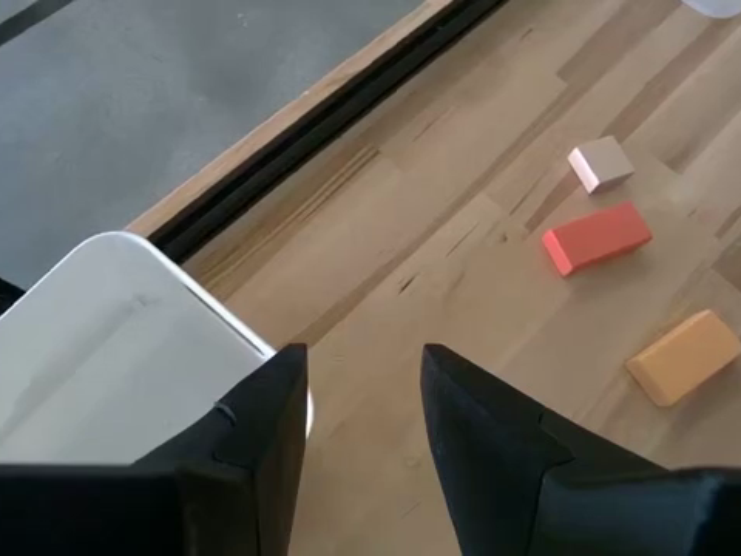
**Question:** Which side of the image centre has room free of the small tan cube at (598, 159), right or left?
**Answer:** left

**Question:** Suppose you trimmed away the right half of the picture. Would most of the small tan cube at (598, 159) remain?
**Answer:** no

